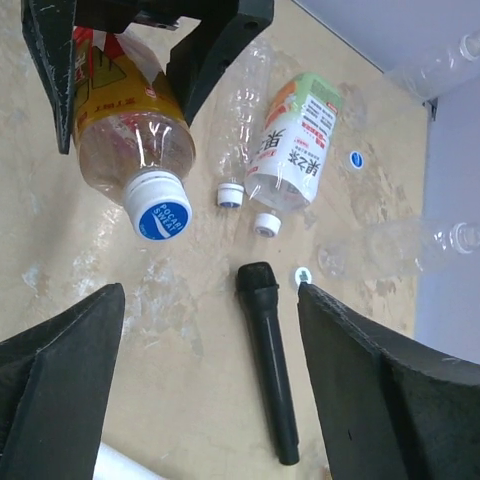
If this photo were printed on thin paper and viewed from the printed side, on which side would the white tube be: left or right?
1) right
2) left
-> 2
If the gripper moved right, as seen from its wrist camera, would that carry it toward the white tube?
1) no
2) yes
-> 1
